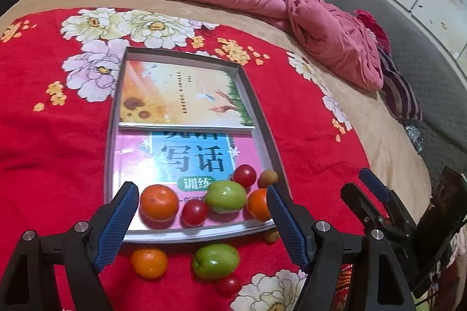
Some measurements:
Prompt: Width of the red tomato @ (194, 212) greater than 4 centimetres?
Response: No.

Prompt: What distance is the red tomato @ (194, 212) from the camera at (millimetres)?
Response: 203 millimetres.

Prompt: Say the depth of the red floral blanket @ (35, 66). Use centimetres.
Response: 24.7 centimetres.

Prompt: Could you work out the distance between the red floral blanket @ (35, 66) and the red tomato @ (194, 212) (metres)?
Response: 0.346 metres.

